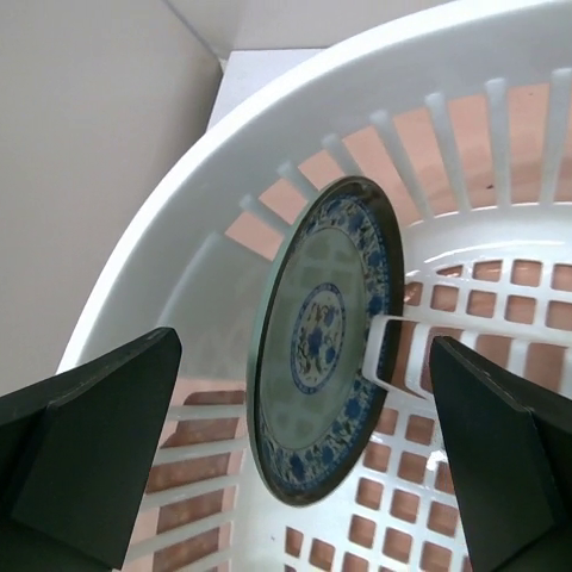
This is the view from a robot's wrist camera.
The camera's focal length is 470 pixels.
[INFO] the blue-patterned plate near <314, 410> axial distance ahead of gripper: 18 millimeters
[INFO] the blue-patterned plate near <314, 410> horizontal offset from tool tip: right 3 millimeters
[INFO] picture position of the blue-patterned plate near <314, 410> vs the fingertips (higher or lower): lower
